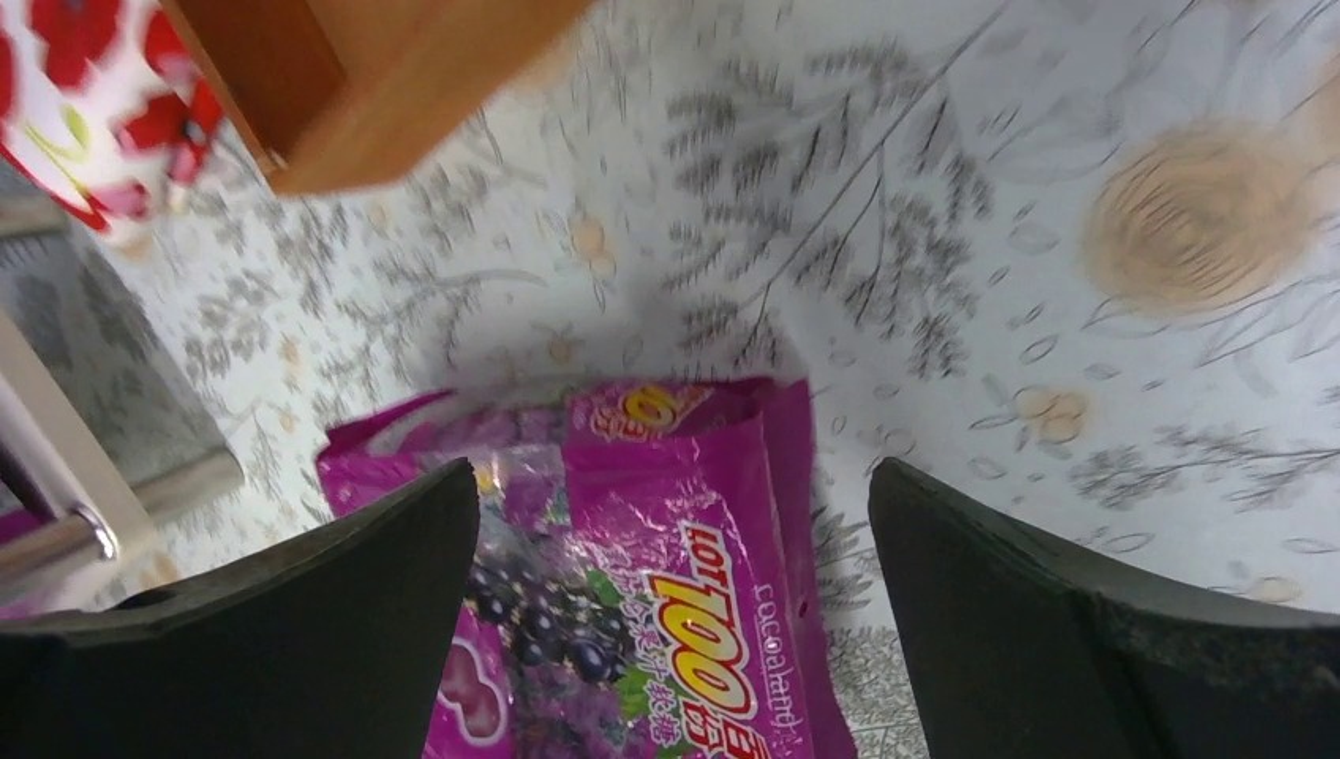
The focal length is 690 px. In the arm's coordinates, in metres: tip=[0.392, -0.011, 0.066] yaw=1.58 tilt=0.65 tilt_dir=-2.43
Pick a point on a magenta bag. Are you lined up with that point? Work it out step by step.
Magenta bag: at (639, 647)
Spot straight below the gripper: (699, 445)
Offset right in the picture ≈ -0.018 m
Offset up in the picture ≈ -0.068 m
Picture right, in the arm's axes = (cos(yaw), sin(yaw)) = (cos(1.58), sin(1.58)) = (-0.009, 1.000)
Picture up, in the arm's axes = (-sin(yaw), cos(yaw)) = (-1.000, -0.009)
Move = offset right * picture right + offset up * picture up = -0.018 * (-0.009, 1.000) + (-0.068) * (-1.000, -0.009) = (0.068, -0.017) m
Goal = tip + move = (0.392, -0.011) + (0.068, -0.017) = (0.460, -0.028) m
Length of the move = sqrt(0.068^2 + (-0.017)^2) = 0.070 m
Lined up (within 0.02 m)? 0.070 >= 0.02, so no
